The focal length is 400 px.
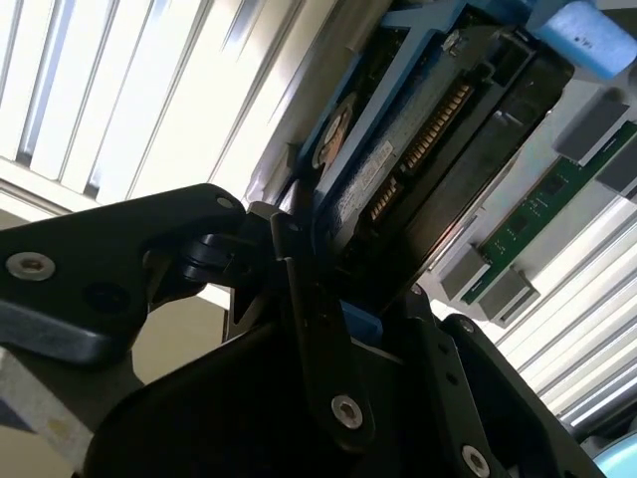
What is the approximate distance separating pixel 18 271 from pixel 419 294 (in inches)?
4.05

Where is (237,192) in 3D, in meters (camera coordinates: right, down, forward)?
(-0.050, -0.028, 0.249)

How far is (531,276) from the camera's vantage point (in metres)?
0.274

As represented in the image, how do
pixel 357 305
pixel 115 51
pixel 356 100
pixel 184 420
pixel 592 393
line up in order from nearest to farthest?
pixel 184 420 → pixel 357 305 → pixel 356 100 → pixel 115 51 → pixel 592 393

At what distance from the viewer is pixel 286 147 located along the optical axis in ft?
0.745

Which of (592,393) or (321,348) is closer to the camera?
(321,348)

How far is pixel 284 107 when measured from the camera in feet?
0.730

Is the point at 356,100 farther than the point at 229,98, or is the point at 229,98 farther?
the point at 229,98

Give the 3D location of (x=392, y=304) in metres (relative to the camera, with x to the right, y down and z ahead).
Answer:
(0.023, 0.020, 0.117)

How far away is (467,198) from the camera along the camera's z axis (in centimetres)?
9.5

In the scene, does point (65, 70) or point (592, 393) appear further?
point (592, 393)

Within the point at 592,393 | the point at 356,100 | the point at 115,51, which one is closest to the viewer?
the point at 356,100

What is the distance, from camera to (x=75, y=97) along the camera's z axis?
0.724 feet

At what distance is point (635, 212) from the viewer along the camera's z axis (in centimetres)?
25.8

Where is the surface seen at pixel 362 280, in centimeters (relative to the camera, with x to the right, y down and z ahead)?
(1.3, 1.2, 11.3)

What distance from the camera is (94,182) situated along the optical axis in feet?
0.810

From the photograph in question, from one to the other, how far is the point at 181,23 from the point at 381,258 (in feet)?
0.566

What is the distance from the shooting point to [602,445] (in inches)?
13.54

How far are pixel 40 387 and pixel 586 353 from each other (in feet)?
1.261

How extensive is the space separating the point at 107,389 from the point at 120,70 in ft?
0.669

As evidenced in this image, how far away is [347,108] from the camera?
16.8 centimetres

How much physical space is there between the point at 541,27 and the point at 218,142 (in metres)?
0.186

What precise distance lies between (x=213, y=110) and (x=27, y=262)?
0.175m
